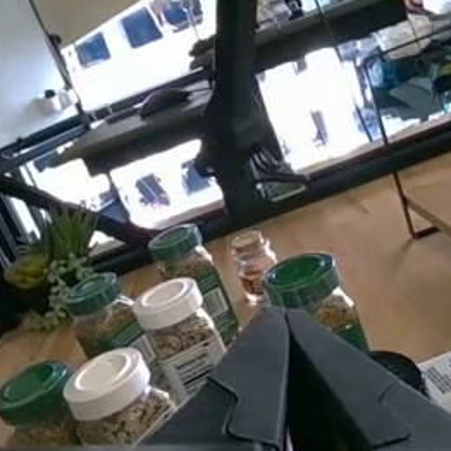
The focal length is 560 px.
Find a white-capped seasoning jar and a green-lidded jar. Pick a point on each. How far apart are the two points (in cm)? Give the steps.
White-capped seasoning jar: pixel (174, 319), depth ~ 34.6 cm
Green-lidded jar: pixel (303, 278), depth ~ 31.3 cm
Gap in the image plane ~ 8.1 cm
Depth gap = 34.6 - 31.3 = 3.3 cm
Distance = sqrt(gap in the image plane**2 + depth gap**2) = sqrt(8.1**2 + 3.3**2) = 8.7 cm
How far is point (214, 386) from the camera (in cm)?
7.2
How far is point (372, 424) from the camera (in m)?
0.062
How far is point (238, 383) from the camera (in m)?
0.073
